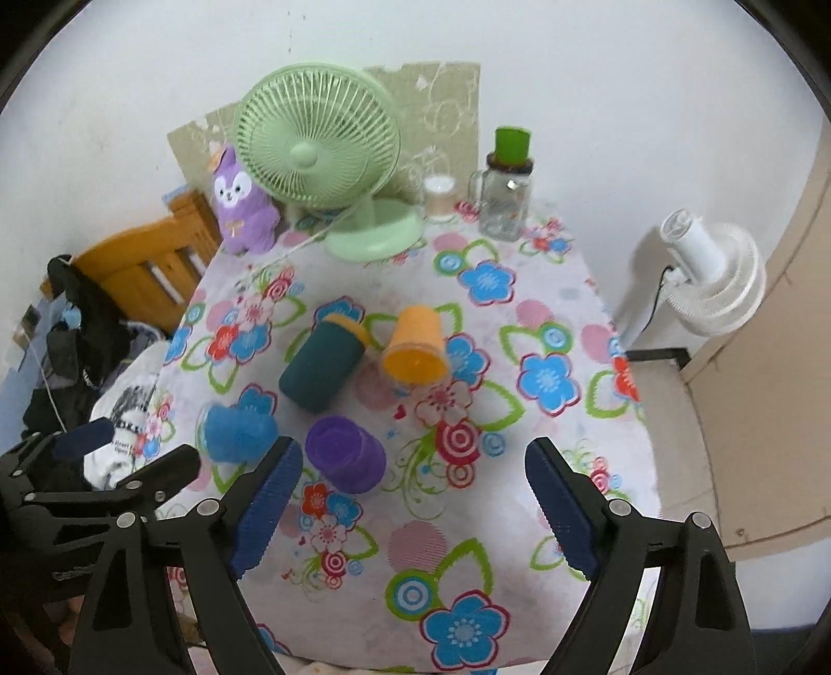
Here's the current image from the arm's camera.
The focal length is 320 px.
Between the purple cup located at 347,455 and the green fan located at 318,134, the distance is 33.2 centimeters.
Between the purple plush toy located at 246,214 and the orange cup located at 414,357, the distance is 42.0 centimeters.
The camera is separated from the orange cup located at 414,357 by 34.1 centimeters.
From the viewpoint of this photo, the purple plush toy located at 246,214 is 48.1 centimeters away.
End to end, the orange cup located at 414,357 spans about 8.9 centimeters.
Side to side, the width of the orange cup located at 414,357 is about 6.3 centimeters.
